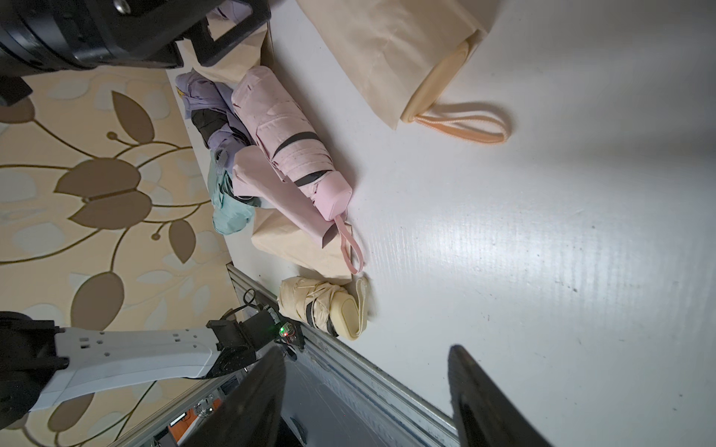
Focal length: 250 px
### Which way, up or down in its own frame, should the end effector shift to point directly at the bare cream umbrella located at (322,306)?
down

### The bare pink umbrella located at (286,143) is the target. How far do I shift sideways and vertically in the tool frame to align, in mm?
75 to the left, 42 up

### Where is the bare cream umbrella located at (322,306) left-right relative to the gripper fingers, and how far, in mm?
51 to the left

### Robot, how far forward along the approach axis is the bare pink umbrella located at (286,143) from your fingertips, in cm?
17.8

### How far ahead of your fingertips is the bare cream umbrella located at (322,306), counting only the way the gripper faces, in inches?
6.2

